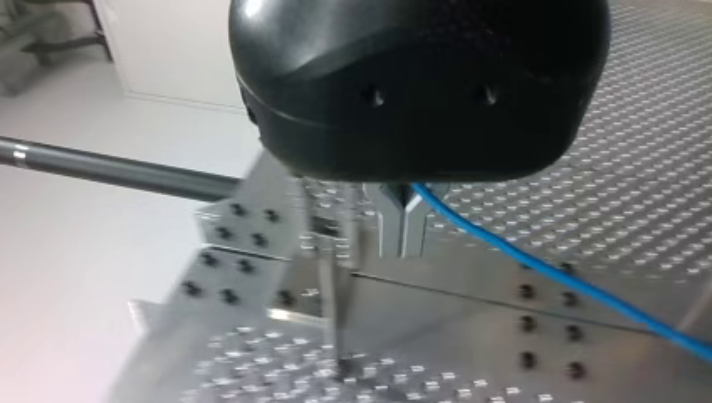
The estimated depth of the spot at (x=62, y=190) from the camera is 5.1 ft.
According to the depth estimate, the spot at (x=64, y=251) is 4.5 ft from the camera.
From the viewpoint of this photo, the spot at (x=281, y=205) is 1.5 ft away.
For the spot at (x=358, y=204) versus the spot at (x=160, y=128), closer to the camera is the spot at (x=358, y=204).
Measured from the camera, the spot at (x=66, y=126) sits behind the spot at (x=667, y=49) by 3.5 ft.
